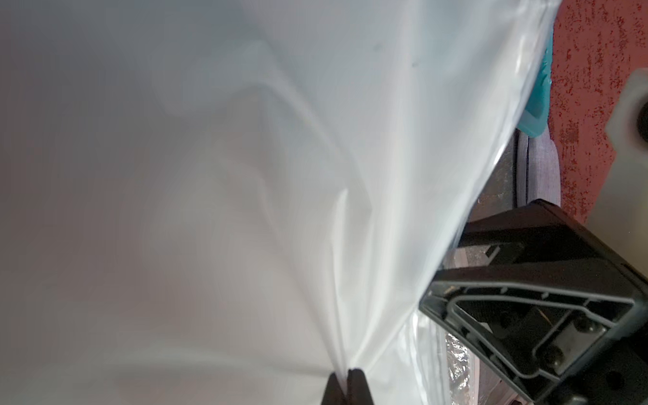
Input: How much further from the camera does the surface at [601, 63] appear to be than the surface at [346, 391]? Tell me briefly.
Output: Something like 47.8cm.
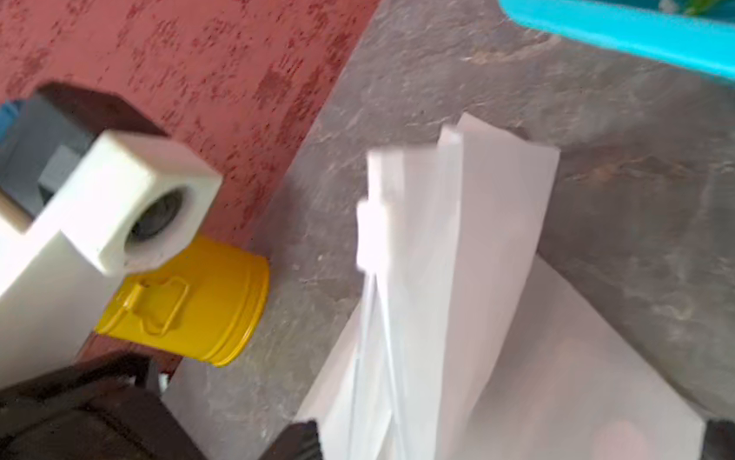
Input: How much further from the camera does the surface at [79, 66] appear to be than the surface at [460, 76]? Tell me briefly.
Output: Something like 17.4cm.
